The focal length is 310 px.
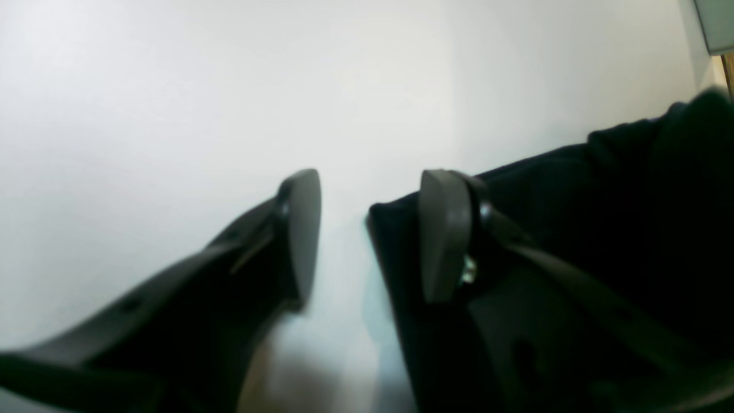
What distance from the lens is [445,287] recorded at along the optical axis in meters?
0.091

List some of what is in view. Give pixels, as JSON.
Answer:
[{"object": "T-shirt", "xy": [602, 217]}]

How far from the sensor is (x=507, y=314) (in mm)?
79
